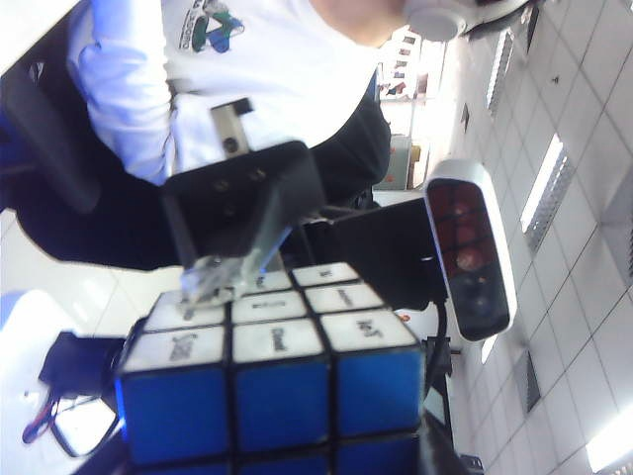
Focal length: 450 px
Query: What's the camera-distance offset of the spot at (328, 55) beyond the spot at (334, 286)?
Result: around 543 mm
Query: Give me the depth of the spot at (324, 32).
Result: around 669 mm
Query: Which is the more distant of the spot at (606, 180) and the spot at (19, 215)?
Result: the spot at (606, 180)
